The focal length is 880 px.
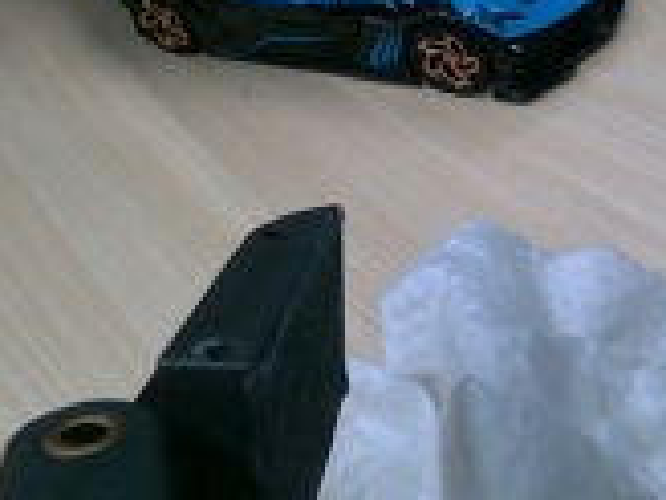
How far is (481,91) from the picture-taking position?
215mm

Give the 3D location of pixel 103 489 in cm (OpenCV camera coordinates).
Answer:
(-1.5, 1.6, 6.4)

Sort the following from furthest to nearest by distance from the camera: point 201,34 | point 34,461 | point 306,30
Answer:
point 201,34, point 306,30, point 34,461

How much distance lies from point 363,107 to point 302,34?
0.03 m

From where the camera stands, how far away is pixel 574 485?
0.13 metres

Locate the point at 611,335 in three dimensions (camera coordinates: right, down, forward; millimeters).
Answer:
(47, 15, 146)

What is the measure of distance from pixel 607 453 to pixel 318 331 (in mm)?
69

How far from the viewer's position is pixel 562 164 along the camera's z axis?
196 millimetres

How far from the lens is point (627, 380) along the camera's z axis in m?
0.14

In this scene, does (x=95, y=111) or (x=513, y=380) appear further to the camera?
(x=95, y=111)

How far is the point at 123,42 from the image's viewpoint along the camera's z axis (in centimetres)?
27.7

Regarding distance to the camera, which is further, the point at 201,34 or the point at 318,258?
the point at 201,34

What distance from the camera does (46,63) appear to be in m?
0.28

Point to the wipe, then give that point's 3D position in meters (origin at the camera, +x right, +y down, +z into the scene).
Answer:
[562,392], at (0.035, 0.022, 0.132)

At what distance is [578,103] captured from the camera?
0.21m

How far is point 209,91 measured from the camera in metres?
0.25

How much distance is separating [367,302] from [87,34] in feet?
0.49

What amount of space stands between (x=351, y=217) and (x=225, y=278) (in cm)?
11.9
